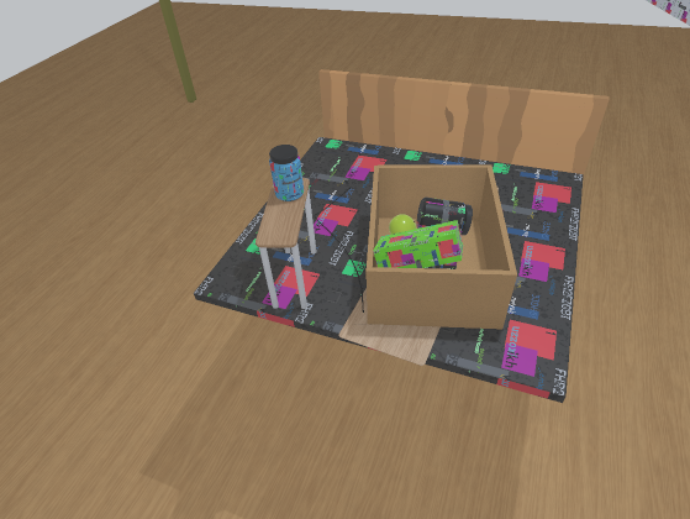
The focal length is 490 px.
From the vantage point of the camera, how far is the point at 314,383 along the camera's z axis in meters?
1.997

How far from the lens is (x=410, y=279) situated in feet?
3.335

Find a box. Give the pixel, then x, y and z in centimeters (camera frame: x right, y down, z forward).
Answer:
(420,247), at (15.7, -2.4, 102.5)

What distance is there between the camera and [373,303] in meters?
1.076

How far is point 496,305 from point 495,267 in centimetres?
11.7

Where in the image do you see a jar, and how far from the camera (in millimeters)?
(444, 213), 1202 millimeters

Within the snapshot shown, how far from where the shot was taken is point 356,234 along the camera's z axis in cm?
136.4

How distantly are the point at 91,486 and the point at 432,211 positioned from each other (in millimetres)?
1554

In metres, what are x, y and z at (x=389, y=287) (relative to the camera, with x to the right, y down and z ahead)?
(0.094, 0.059, 1.037)

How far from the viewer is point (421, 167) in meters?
1.281

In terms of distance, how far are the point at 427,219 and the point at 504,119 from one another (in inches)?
22.87

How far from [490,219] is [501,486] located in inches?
39.44

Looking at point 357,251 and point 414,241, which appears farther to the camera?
point 357,251

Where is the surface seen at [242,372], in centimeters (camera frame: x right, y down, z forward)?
(-43.4, 47.9, 205.3)

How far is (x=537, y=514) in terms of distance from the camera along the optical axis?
1598 mm

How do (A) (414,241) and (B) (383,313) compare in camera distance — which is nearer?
(A) (414,241)

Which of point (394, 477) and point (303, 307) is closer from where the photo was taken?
point (303, 307)

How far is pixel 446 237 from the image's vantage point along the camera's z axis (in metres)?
1.003

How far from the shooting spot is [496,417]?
6.086 feet
